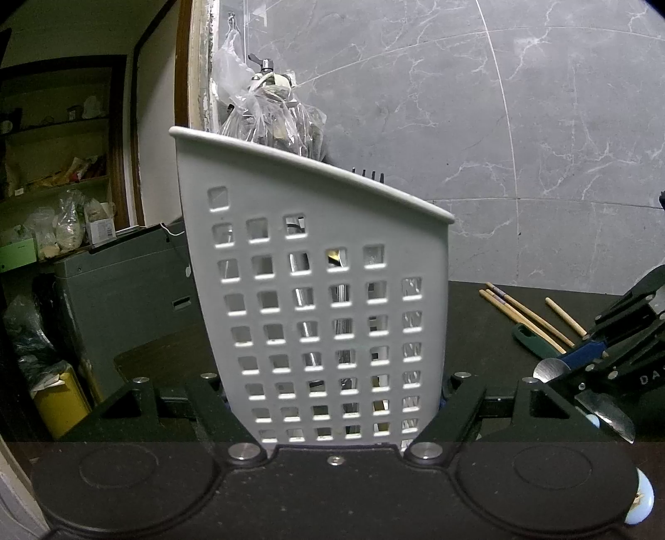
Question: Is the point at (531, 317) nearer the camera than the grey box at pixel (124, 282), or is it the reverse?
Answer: That's the point at (531, 317).

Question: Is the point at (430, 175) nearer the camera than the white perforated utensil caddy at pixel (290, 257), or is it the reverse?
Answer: That's the white perforated utensil caddy at pixel (290, 257).

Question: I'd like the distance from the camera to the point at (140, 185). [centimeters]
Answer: The camera is 138.7cm from the point at (140, 185).

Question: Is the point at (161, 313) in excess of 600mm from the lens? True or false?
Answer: true

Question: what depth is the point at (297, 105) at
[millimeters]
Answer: Its depth is about 488mm.

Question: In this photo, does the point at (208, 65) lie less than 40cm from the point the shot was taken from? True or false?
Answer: false

